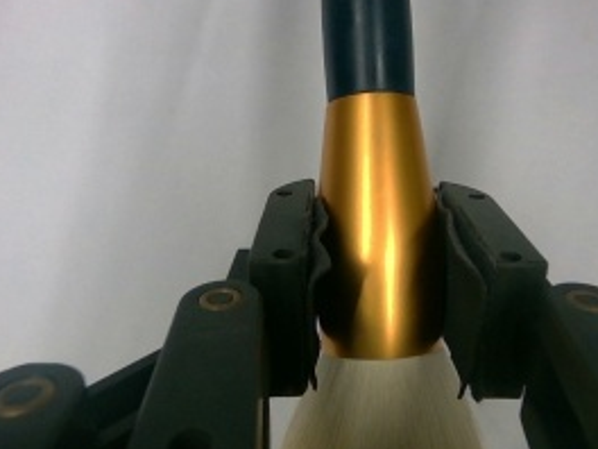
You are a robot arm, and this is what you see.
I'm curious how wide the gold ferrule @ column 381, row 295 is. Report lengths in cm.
1.9
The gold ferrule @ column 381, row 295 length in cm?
4.5
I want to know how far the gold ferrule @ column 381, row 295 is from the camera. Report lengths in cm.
8.2
